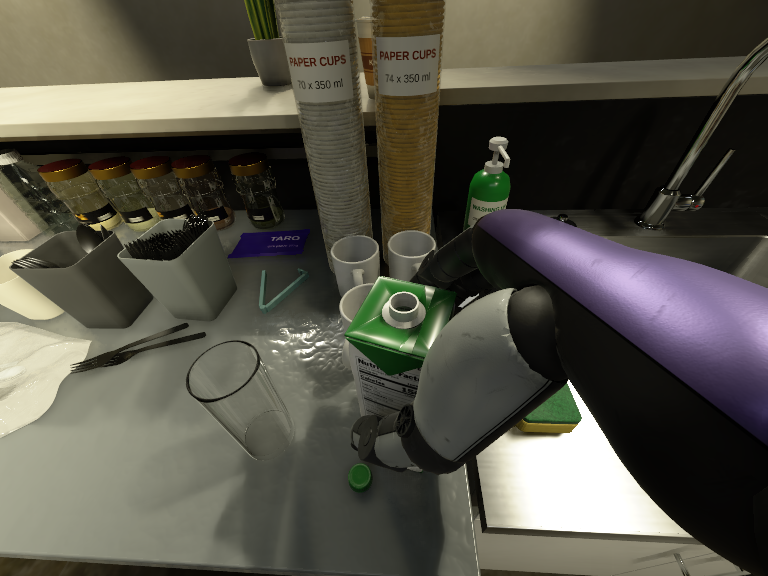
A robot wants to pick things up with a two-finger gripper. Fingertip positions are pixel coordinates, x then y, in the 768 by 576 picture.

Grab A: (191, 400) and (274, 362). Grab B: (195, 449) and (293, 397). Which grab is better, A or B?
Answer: A

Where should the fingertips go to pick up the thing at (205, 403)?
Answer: [[190, 416], [273, 358]]

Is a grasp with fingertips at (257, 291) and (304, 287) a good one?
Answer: Yes

